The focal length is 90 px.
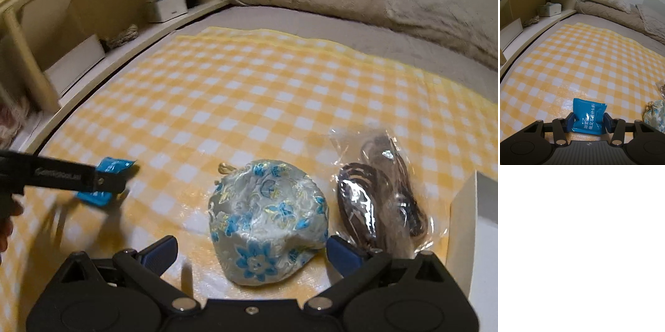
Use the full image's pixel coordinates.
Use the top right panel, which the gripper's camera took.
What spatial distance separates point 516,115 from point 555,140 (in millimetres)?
143

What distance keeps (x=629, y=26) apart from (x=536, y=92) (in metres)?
0.71

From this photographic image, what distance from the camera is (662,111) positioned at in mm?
144

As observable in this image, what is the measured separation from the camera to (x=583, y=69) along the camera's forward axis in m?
0.24

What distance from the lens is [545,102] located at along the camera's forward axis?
0.17 m

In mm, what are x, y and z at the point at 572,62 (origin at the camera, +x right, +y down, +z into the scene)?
(-27, -54, 249)

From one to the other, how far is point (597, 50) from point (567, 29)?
19.2cm

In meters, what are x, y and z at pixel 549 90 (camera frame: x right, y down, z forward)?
(-0.069, 0.015, 0.190)

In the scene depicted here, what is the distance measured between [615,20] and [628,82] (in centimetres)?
56.1

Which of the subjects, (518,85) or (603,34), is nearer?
(518,85)

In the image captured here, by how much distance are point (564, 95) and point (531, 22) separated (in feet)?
1.44

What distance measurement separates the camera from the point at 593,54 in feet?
0.93

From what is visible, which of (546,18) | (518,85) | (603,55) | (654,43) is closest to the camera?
(518,85)

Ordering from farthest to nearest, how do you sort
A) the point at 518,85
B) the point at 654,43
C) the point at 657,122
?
the point at 654,43 > the point at 518,85 > the point at 657,122

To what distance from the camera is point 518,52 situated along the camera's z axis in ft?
0.80

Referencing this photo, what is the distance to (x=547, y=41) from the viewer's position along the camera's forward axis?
29.9 cm

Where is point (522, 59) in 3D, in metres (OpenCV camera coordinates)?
(-0.181, -0.073, 0.237)

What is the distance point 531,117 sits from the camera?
0.15 meters

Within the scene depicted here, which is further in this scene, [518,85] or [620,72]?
[620,72]

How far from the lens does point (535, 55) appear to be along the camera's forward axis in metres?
0.25

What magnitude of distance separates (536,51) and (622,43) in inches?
13.44

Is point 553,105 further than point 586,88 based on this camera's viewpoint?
No

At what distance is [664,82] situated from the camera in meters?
0.27
